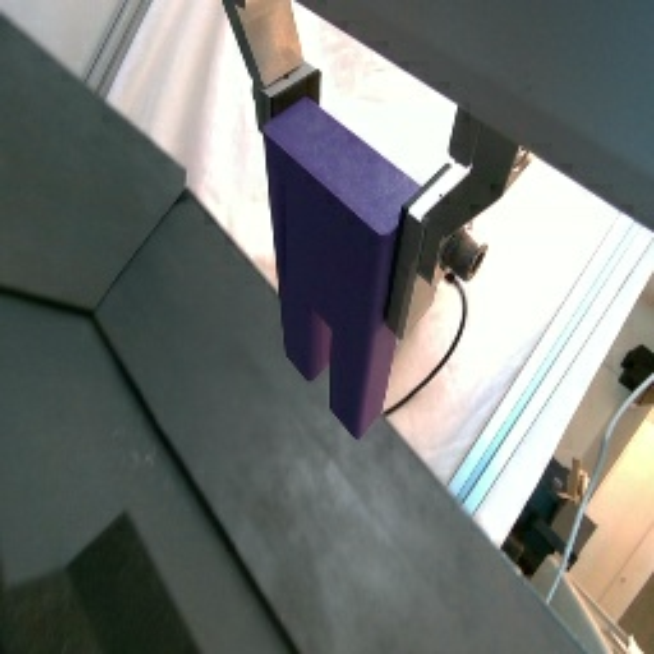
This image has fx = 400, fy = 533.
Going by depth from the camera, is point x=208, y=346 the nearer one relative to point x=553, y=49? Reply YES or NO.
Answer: NO
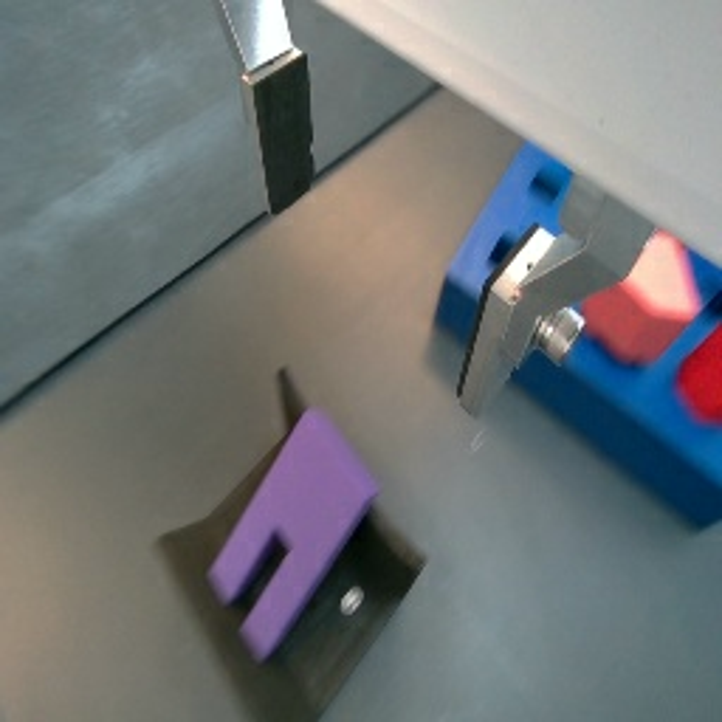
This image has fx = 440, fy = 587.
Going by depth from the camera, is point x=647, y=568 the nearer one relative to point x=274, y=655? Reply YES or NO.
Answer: NO
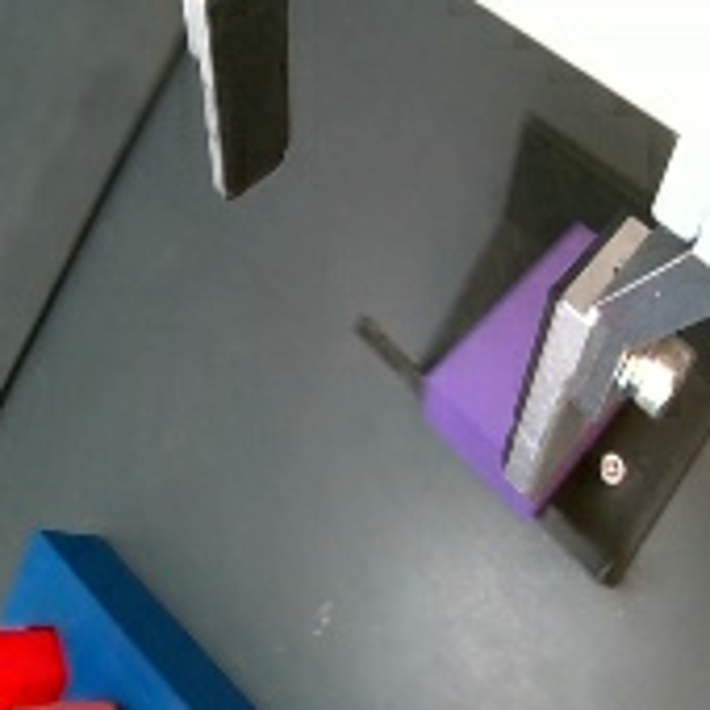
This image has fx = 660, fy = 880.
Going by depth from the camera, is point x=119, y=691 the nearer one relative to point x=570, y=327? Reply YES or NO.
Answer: NO
